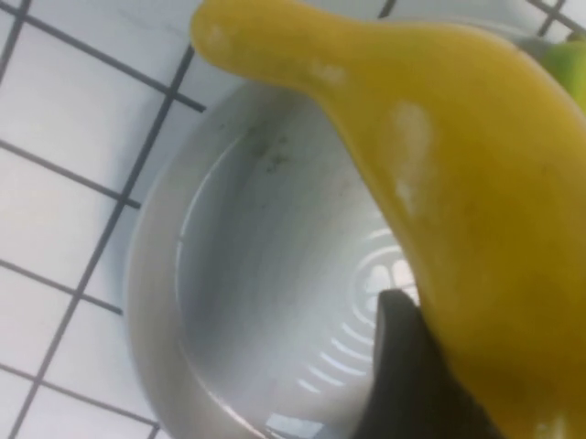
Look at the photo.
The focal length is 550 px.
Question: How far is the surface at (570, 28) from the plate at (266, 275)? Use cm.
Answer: 13.0 cm.

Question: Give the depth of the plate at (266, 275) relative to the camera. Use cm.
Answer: 20.1 cm.

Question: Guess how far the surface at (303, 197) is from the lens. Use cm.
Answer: 19.3 cm.

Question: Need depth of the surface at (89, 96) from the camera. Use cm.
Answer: 17.7 cm.

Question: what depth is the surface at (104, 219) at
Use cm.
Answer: 19.0 cm.

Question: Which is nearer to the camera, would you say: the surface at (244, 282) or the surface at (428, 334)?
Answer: The surface at (428, 334).

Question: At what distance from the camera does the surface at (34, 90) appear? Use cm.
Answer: 17.5 cm.

